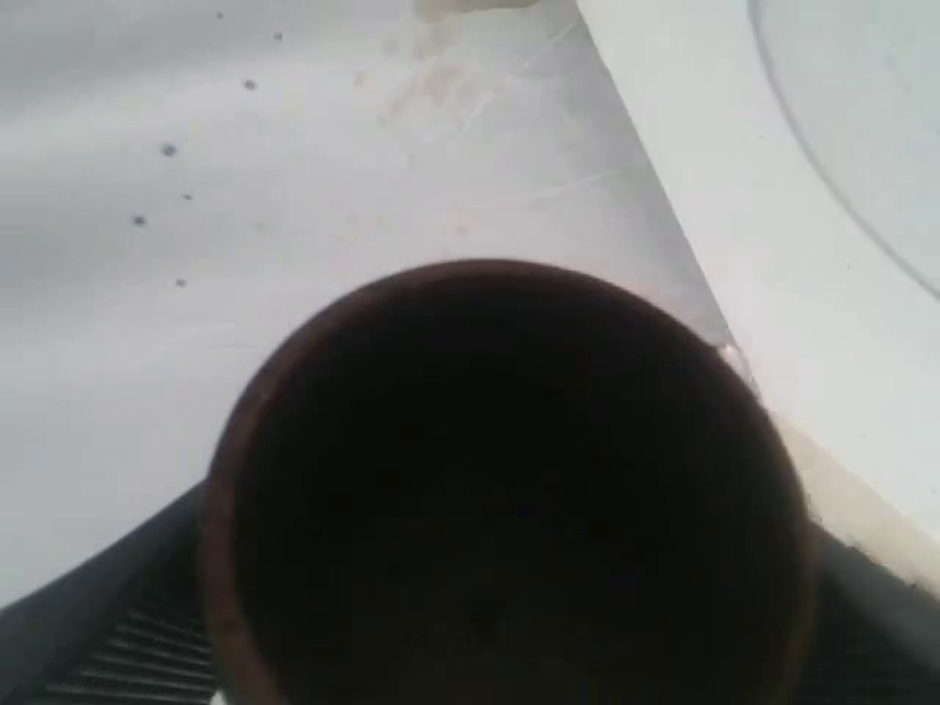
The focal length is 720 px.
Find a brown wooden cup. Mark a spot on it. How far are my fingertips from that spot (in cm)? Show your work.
Where the fingertips would meet: pixel (477, 513), depth ≈ 12.0 cm
Brown wooden cup: pixel (507, 500), depth ≈ 13.2 cm
Forward = object depth − fingertip depth = 13.2 − 12.0 = 1.2 cm
Right of the fingertips ≈ 0.6 cm
Down from the fingertips ≈ 0.1 cm
Distance = √(forward² + right² + down²) = √(1.2² + 0.6² + 0.1²) = 1.3 cm
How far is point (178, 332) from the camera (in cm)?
58.1
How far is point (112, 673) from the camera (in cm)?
7.5
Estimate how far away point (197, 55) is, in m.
0.556
